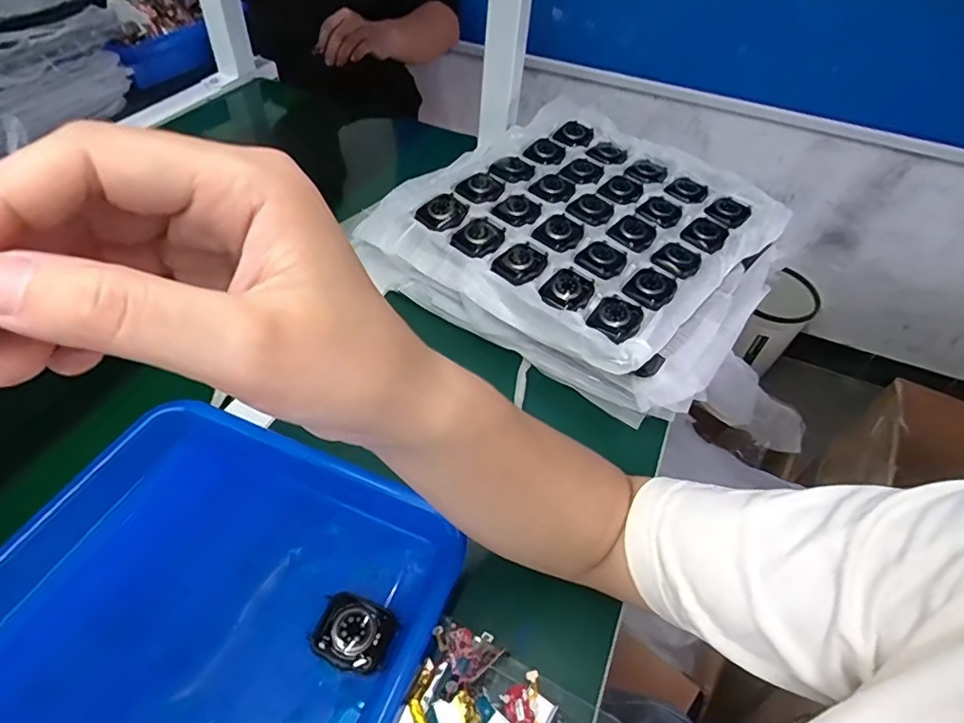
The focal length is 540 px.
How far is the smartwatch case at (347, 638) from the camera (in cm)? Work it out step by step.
Edge pixels: (320, 617), (387, 650)
True span ≈ 4.3 cm
Span in the image = sqrt((387 - 320)^2 + (650 - 617)^2) = 75 px
Distance = focal length * true span / span in the image = 540 * 4.3 / 75 = 31.0 cm
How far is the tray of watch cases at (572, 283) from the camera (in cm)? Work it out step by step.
Edge pixels: (402, 183), (726, 359)
True span ≈ 35.8 cm
Span in the image = sqrt((726 - 402)^2 + (359 - 183)^2) = 369 px
Distance = focal length * true span / span in the image = 540 * 35.8 / 369 = 52.4 cm
